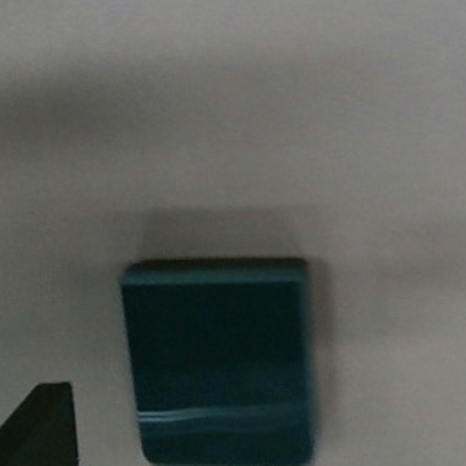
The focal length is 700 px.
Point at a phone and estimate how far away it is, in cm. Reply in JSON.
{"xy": [217, 364], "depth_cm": 26.1}
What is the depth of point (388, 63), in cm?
25.0
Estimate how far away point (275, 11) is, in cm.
25.1
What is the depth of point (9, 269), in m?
0.282
